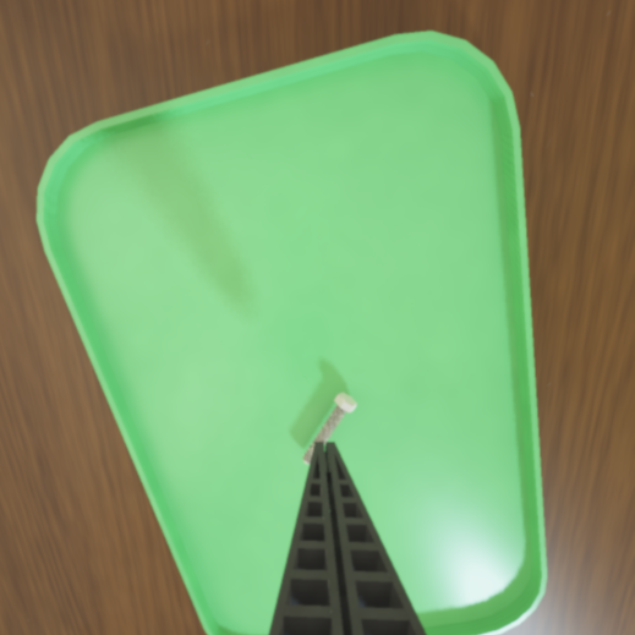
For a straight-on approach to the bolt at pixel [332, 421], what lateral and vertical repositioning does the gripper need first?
Shift it 0.5 cm to the right and 0.1 cm up.
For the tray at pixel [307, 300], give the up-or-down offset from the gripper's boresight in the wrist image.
6.0 cm up.
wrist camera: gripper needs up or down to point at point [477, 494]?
Down, in the image.
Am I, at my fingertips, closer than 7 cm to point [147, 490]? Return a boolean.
False
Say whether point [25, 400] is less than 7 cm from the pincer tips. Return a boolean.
False
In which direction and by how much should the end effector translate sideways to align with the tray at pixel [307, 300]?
Approximately 0.7 cm to the left.
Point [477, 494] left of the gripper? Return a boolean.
False
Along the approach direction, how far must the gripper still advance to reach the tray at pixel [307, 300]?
3.1 cm ahead.
